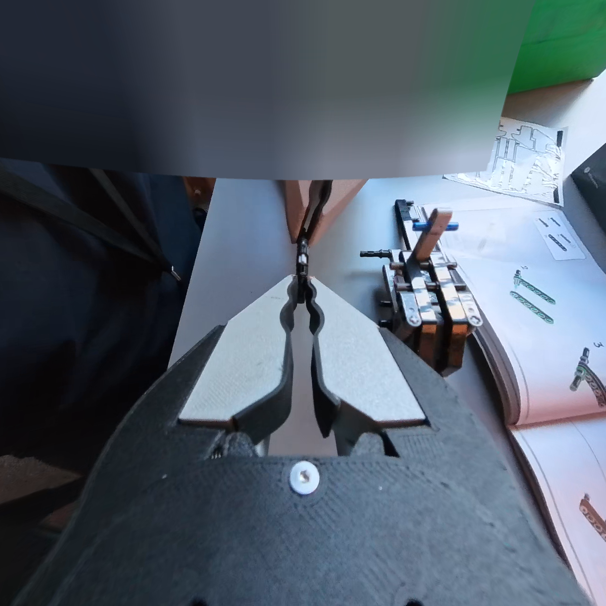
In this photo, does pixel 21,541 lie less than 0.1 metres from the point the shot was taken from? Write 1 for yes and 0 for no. 0
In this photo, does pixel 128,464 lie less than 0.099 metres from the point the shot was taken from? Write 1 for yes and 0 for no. 1
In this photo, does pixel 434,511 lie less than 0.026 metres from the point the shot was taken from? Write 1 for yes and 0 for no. 0
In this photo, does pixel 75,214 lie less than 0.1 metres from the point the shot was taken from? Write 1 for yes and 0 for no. 0
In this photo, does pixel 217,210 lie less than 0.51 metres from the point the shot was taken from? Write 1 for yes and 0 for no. 1
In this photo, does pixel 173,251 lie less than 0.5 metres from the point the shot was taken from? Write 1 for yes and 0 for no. 1
